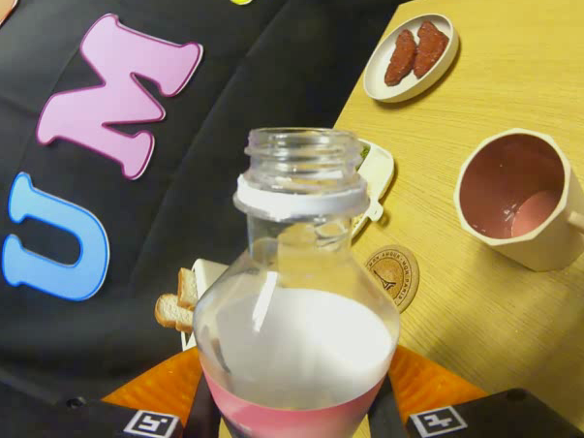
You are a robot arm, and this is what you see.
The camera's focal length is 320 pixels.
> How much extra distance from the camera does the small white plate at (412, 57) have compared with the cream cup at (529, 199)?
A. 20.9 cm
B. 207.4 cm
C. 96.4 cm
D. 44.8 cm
A.
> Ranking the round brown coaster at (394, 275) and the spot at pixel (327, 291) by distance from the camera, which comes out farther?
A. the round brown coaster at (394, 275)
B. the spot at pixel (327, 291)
A.
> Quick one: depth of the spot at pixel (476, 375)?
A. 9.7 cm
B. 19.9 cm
B.
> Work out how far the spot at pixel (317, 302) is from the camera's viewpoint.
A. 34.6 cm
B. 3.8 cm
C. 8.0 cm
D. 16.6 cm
C.
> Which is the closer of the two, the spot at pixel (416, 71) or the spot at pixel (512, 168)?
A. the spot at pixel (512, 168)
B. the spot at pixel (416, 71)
A.
